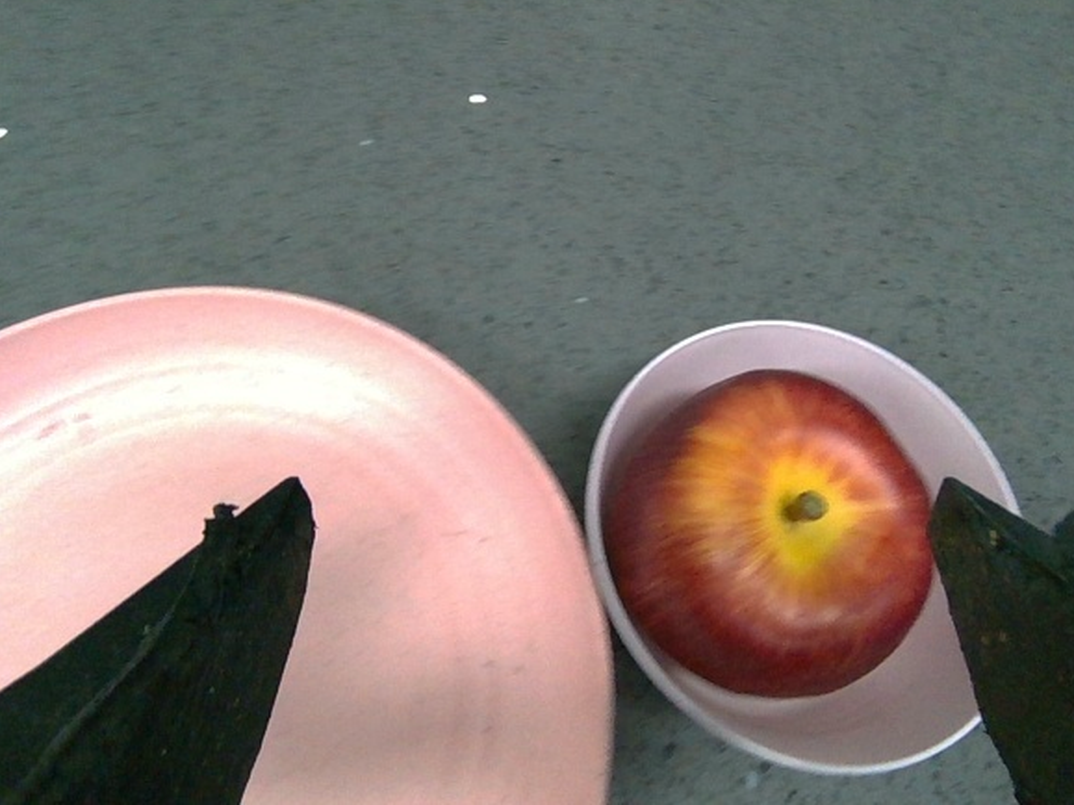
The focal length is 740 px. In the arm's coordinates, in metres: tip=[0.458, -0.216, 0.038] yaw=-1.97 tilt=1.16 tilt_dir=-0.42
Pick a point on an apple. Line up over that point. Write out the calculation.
Apple: at (768, 529)
Going straight down, the gripper lands at: (544, 700)
Offset right in the image ≈ 0.046 m
Offset up in the image ≈ 0.026 m
Image right, in the arm's axes = (cos(yaw), sin(yaw)) = (cos(-1.97), sin(-1.97)) = (-0.389, -0.921)
Image up, in the arm's axes = (-sin(yaw), cos(yaw)) = (0.921, -0.389)
Move = offset right * image right + offset up * image up = 0.046 * (-0.389, -0.921) + 0.026 * (0.921, -0.389) = (0.006, -0.052) m
New position = tip + move = (0.458, -0.216) + (0.006, -0.052) = (0.464, -0.268) m
Length of the move = sqrt(0.006^2 + (-0.052)^2) = 0.052 m
Lined up already (within 0.02 m)? 0.052 >= 0.02, so no
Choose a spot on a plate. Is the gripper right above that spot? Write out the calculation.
Plate: at (325, 453)
Going straight down, the gripper lands at: (544, 700)
Offset right in the image ≈ -0.068 m
Offset up in the image ≈ 0.068 m
Image right, in the arm's axes = (cos(yaw), sin(yaw)) = (cos(-1.97), sin(-1.97)) = (-0.389, -0.921)
Image up, in the arm's axes = (-sin(yaw), cos(yaw)) = (0.921, -0.389)
Move = offset right * image right + offset up * image up = -0.068 * (-0.389, -0.921) + 0.068 * (0.921, -0.389) = (0.089, 0.036) m
New position = tip + move = (0.458, -0.216) + (0.089, 0.036) = (0.547, -0.180) m
Length of the move = sqrt(0.089^2 + 0.036^2) = 0.096 m
Lined up (within 0.02 m)? 0.096 >= 0.02, so no
